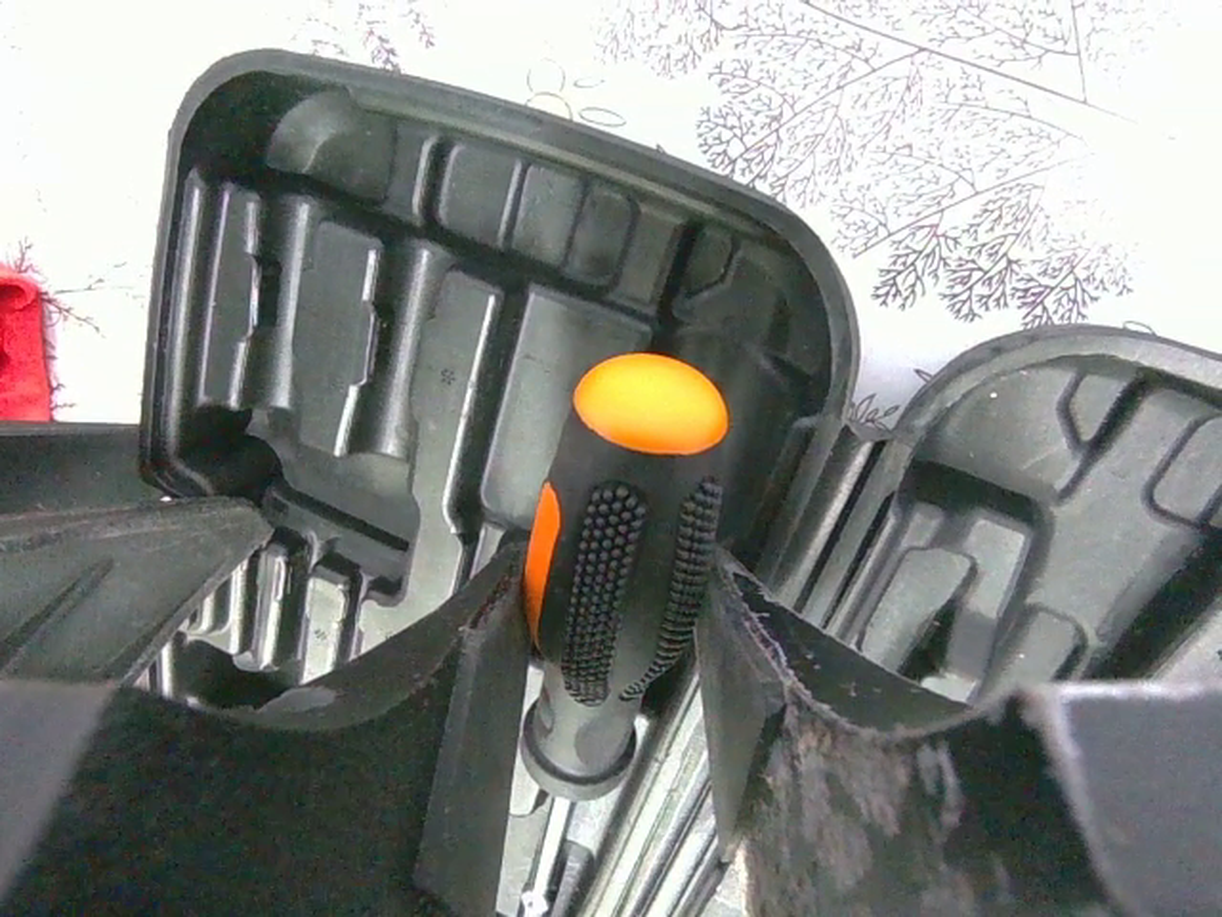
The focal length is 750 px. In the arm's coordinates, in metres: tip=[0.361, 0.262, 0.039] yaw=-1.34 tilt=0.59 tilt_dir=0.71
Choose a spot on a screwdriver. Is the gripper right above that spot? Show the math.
Screwdriver: at (631, 501)
Going straight down, the gripper lands at: (614, 560)
Gap right in the picture ≈ 0.011 m
Gap up in the picture ≈ 0.025 m
Picture right, in the arm's axes = (cos(yaw), sin(yaw)) = (cos(-1.34), sin(-1.34)) = (0.229, -0.973)
Picture up, in the arm's axes = (-sin(yaw), cos(yaw)) = (0.973, 0.229)
Move = gap right × picture right + gap up × picture up = 0.011 × (0.229, -0.973) + 0.025 × (0.973, 0.229) = (0.027, -0.005) m
Goal = tip + move = (0.361, 0.262) + (0.027, -0.005) = (0.388, 0.257) m
Distance to move = √(0.027² + (-0.005)²) = 0.027 m
Lined up (within 0.02 m)? 0.027 ≥ 0.02, so no
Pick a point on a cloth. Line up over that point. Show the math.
Cloth: at (999, 161)
Going straight down, the gripper lands at: (614, 560)
Gap right in the picture ≈ 0.064 m
Gap up in the picture ≈ 0.074 m
Picture right, in the arm's axes = (cos(yaw), sin(yaw)) = (cos(-1.34), sin(-1.34)) = (0.229, -0.973)
Picture up, in the arm's axes = (-sin(yaw), cos(yaw)) = (0.973, 0.229)
Move = gap right × picture right + gap up × picture up = 0.064 × (0.229, -0.973) + 0.074 × (0.973, 0.229) = (0.087, -0.045) m
Goal = tip + move = (0.361, 0.262) + (0.087, -0.045) = (0.448, 0.217) m
Distance to move = √(0.087² + (-0.045)²) = 0.098 m
Lined up before the move (within 0.02 m)? 0.098 ≥ 0.02, so no
